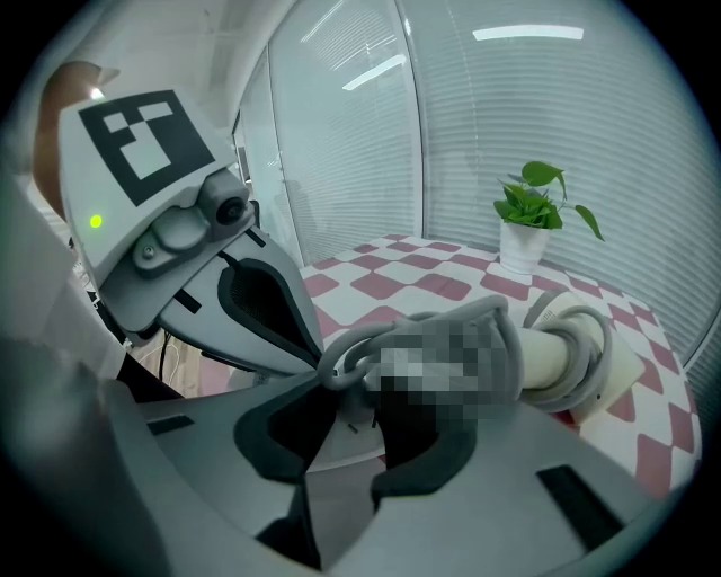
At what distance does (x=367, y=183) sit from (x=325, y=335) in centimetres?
65.2

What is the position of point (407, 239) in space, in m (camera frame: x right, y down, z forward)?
(0.149, -0.148, 0.530)

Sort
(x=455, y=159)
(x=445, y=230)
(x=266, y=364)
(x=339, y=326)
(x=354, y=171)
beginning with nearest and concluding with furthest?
(x=266, y=364) → (x=339, y=326) → (x=455, y=159) → (x=445, y=230) → (x=354, y=171)

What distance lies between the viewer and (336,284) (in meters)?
0.32

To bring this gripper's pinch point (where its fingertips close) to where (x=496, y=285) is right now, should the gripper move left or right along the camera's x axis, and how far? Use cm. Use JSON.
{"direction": "right", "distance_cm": 24.2}

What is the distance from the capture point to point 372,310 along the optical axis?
236mm

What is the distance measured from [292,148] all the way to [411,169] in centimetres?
87.4

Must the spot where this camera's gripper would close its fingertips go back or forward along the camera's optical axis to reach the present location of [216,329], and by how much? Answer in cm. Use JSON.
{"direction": "back", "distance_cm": 3.5}

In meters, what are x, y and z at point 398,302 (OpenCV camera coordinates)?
(0.055, 0.026, 0.246)

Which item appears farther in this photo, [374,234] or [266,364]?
[374,234]

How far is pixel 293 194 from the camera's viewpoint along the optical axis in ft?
3.62

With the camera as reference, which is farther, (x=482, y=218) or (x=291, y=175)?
(x=291, y=175)

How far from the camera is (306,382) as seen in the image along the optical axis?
0.274 feet

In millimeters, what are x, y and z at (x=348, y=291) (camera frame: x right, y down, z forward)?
(-21, 11, 290)

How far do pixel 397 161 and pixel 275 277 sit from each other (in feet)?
2.00

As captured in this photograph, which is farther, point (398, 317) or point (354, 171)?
point (354, 171)

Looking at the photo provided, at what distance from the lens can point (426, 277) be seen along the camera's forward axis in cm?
30.1

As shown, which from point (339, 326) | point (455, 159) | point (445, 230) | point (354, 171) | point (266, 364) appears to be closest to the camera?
point (266, 364)

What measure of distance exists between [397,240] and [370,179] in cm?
30.9

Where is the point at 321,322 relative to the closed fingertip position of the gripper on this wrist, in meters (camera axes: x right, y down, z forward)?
(-0.047, -0.002, 0.118)

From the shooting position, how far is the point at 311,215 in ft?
3.46

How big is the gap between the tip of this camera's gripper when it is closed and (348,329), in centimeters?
10.2

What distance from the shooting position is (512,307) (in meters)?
0.20

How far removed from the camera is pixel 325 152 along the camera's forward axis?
0.71 metres

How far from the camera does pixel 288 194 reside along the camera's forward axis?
3.781 feet

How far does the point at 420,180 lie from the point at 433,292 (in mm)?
419
